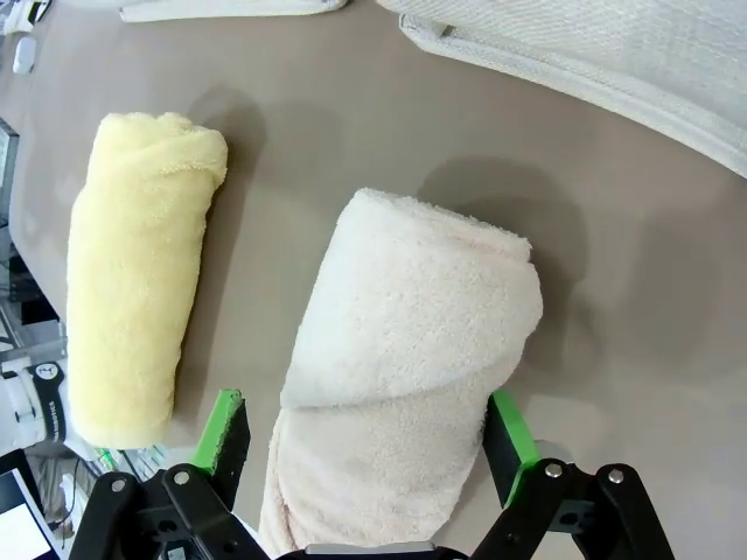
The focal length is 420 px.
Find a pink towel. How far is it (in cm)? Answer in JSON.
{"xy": [407, 338], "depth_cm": 11.4}
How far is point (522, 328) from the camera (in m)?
0.122
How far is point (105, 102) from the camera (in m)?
0.305
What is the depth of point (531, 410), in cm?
16.4
